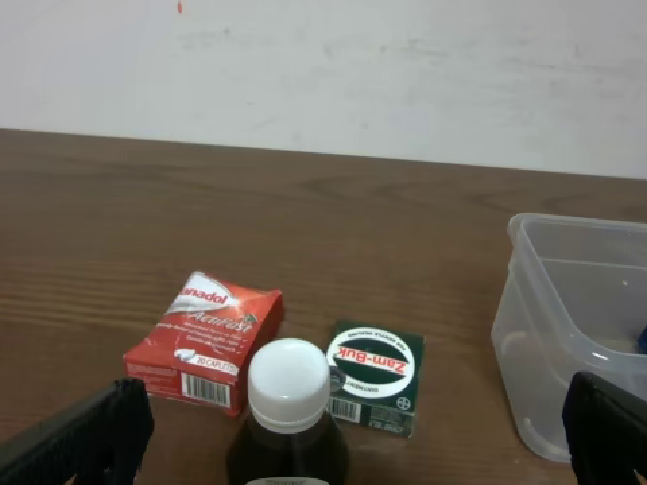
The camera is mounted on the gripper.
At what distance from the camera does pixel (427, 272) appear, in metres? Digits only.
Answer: 0.398
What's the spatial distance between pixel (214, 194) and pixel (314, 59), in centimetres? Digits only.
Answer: 20.9
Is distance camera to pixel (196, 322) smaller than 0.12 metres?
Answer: no
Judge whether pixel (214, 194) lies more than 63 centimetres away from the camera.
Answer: no
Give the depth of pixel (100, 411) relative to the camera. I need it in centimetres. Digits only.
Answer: 7.9
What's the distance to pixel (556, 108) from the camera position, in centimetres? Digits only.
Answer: 55.3
